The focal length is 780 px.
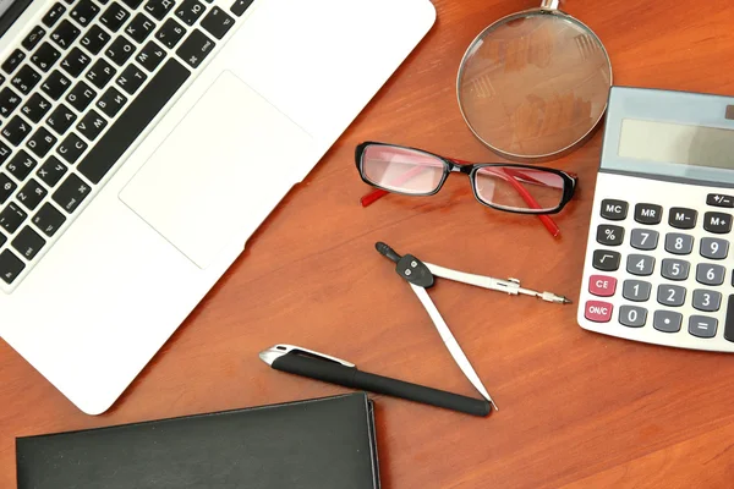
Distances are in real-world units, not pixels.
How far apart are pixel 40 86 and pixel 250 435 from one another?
13.4 inches

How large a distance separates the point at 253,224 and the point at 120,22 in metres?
0.21

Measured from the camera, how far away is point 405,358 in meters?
0.63

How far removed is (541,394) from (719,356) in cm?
14

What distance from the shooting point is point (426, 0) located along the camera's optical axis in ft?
2.14

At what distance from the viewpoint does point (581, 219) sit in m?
0.63

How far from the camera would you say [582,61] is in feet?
2.10

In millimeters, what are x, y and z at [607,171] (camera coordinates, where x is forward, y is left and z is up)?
(599, -184, 56)

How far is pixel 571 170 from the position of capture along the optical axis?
24.9 inches

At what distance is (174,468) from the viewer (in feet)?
1.97

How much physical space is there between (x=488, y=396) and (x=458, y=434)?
0.13 feet

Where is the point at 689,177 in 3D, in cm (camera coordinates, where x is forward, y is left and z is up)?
(59, -24, 5)

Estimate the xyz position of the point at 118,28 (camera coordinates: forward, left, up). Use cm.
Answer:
(66, 21, 18)

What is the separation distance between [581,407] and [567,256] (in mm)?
119

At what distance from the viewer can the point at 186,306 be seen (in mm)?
641

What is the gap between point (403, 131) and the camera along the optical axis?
2.18 feet

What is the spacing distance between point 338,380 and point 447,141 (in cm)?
22

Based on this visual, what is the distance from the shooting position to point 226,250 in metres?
0.65
